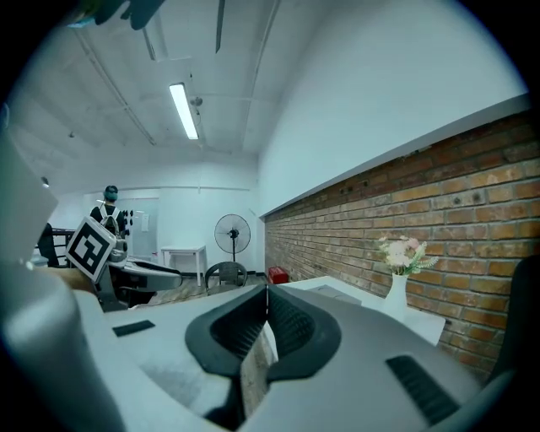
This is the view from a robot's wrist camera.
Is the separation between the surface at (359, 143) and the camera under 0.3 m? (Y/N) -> N
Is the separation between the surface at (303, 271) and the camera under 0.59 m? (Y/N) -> N
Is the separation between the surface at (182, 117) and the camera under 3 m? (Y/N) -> Y
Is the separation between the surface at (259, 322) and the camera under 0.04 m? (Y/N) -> N
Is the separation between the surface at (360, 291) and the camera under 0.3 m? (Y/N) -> N
